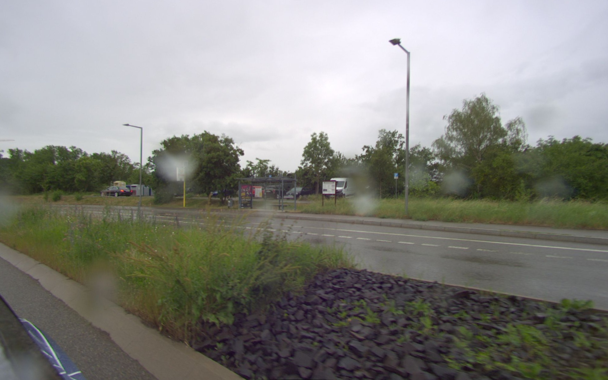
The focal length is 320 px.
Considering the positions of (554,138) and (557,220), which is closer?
(557,220)

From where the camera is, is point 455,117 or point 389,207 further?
point 455,117

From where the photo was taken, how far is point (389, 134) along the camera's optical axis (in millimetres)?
55531

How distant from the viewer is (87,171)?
51516mm

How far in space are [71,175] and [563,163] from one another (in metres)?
65.2

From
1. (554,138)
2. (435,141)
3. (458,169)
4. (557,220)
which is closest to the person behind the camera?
(557,220)

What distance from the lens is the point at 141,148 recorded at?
33493mm

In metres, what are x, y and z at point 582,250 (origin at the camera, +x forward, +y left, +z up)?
(7.79, -6.99, -1.46)

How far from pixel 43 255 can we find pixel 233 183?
1996 centimetres

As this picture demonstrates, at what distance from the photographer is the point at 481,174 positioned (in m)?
28.8

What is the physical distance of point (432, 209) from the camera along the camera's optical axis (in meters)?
15.3

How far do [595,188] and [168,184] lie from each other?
3654 centimetres

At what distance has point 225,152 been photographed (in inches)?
1077

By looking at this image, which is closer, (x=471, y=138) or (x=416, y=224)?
(x=416, y=224)

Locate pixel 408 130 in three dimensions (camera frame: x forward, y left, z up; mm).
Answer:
(15729, -5411, 2804)

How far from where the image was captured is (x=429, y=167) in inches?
2227

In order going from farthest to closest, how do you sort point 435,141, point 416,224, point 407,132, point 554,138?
1. point 554,138
2. point 435,141
3. point 407,132
4. point 416,224

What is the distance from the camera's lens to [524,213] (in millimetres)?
12332

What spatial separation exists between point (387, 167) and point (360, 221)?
24.0 meters

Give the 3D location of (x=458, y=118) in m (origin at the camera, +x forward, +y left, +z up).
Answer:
(33.21, -16.71, 7.20)

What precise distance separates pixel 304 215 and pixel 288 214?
147 cm

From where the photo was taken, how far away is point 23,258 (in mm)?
7116

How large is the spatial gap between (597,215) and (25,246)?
17779 millimetres
